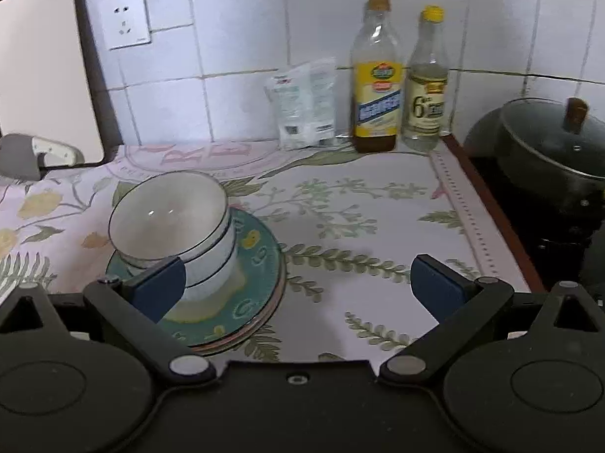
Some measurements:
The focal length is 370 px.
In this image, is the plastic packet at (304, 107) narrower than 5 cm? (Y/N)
N
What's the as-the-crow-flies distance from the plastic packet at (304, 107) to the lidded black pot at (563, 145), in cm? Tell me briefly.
Best guess: 42.1 cm.
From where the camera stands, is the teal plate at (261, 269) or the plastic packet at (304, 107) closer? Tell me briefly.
the teal plate
